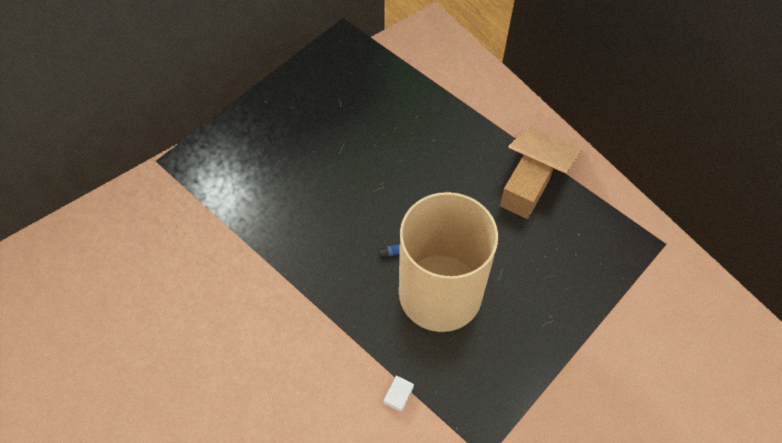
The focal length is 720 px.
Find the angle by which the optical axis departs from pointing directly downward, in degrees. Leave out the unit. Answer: 30
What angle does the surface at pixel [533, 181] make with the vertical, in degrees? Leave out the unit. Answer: 90
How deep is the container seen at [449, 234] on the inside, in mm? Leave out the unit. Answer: 155
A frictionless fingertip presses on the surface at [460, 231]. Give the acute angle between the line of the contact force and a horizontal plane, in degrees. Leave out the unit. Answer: 0
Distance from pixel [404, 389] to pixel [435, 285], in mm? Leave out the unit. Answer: 150
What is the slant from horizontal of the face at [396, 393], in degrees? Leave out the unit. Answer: 0
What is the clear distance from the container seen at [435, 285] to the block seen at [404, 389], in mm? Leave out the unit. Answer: 75
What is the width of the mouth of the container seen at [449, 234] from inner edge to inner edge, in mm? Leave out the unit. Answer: 103
